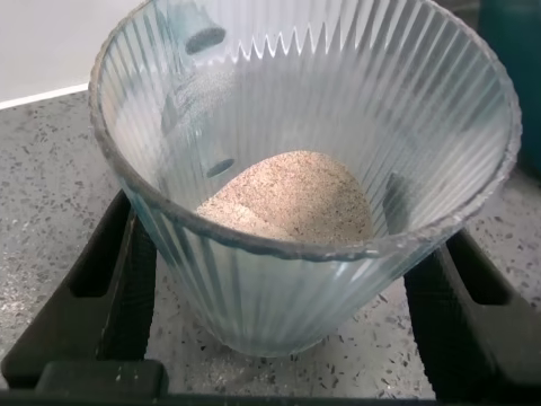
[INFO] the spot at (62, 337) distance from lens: 2.6 inches.
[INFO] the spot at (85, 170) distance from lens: 7.7 inches.
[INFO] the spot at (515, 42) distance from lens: 7.6 inches.
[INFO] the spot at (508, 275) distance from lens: 7.2 inches.
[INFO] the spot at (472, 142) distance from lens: 3.5 inches.
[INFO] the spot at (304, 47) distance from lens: 4.8 inches.
